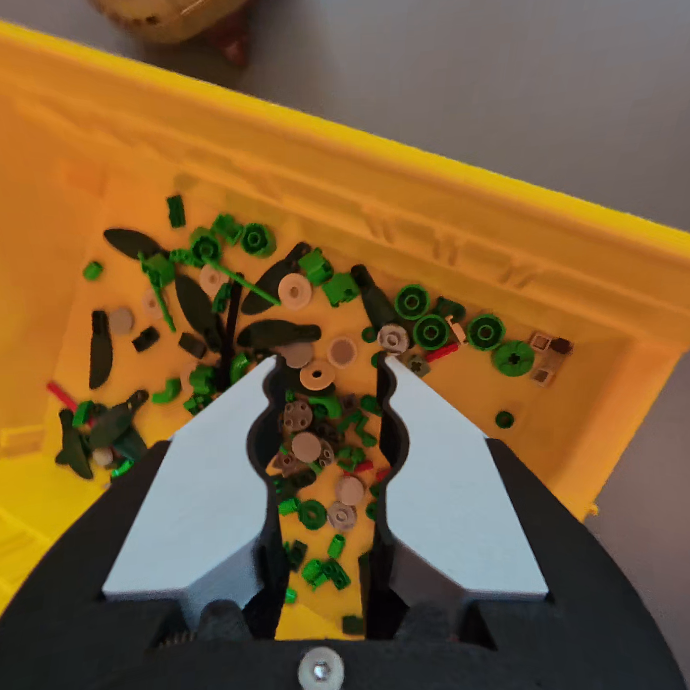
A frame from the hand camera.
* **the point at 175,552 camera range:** 0.064 m.
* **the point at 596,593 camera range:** 0.059 m.
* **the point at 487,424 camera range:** 0.186 m.
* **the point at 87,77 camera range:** 0.128 m.
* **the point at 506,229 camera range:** 0.106 m.
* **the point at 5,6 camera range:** 0.257 m.
